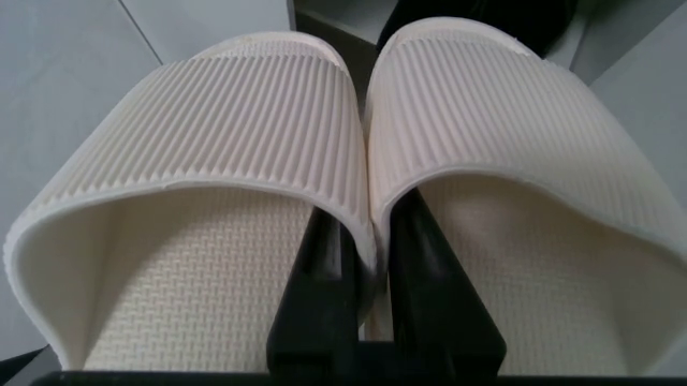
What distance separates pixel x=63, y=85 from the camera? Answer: The camera is 83.8 cm from pixel x=63, y=85.
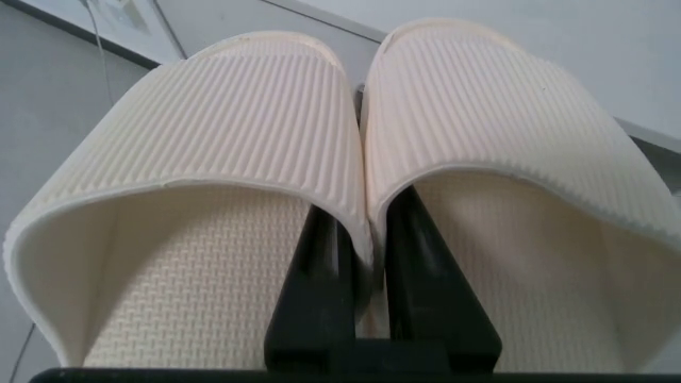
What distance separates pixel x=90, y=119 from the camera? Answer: The camera is 123.7 cm from pixel x=90, y=119.
